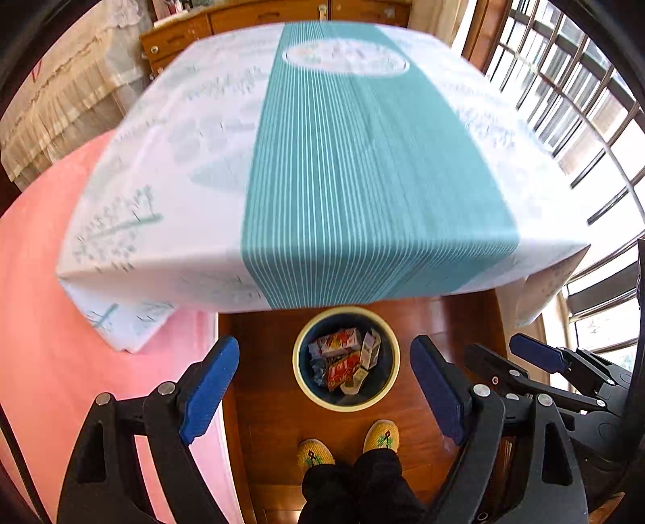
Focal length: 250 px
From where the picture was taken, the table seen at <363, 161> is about 7.4 inches away.
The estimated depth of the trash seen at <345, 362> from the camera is 24.5 inches.
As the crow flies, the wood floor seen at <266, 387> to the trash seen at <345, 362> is 11.2 inches.
